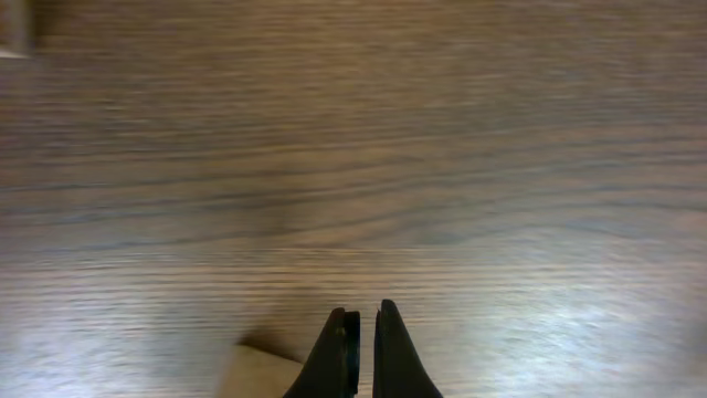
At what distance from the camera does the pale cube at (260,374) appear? ~12.9 cm.
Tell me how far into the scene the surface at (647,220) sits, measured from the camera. ~13.5 cm.
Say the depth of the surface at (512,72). ~12.2 cm.
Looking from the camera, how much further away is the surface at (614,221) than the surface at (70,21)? ~2.5 cm.
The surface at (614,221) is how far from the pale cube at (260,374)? ~14.3 cm.
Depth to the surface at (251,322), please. ~13.0 cm.
